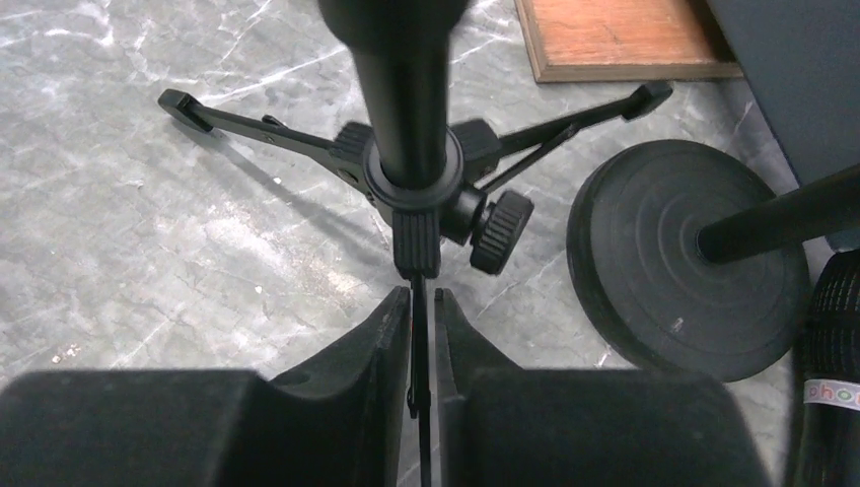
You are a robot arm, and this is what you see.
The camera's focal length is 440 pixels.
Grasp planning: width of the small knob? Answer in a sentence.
I'd put it at 0.011 m.
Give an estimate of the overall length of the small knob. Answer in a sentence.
My estimate is 0.023 m.
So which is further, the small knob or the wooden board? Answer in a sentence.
The wooden board is farther.
